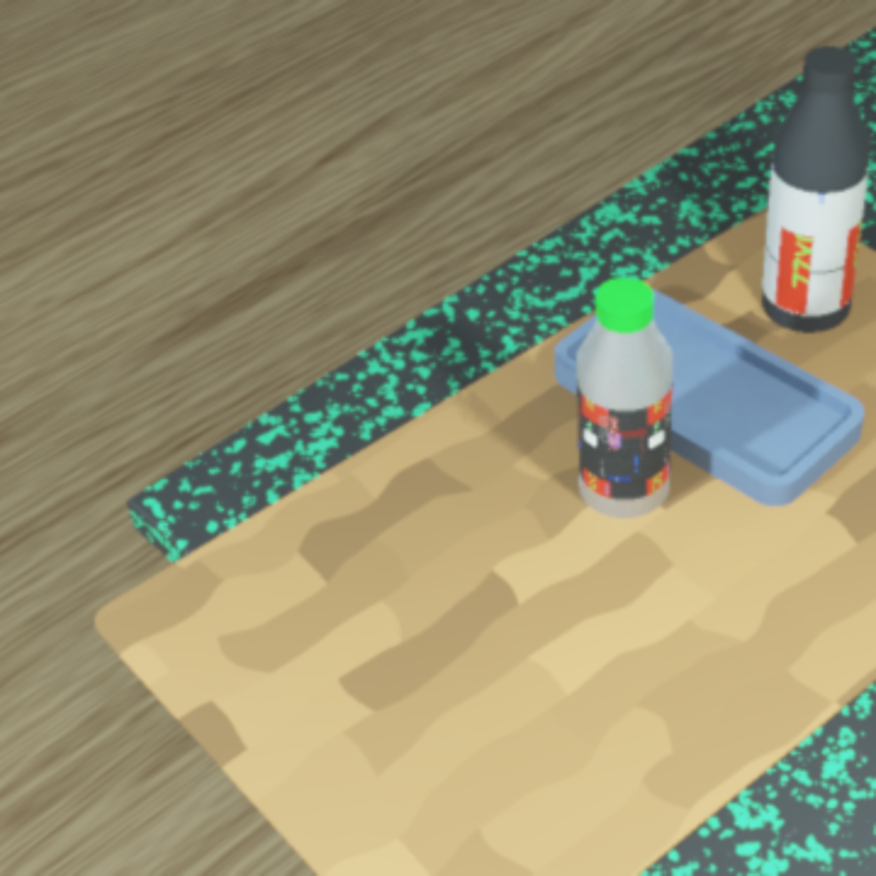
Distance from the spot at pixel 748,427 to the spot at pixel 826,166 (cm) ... 16 cm
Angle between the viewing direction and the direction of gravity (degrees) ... 46 degrees
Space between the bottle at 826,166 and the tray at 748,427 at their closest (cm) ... 4 cm
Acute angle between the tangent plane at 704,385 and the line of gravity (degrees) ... 90 degrees
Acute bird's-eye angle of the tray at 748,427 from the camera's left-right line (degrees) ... 45 degrees
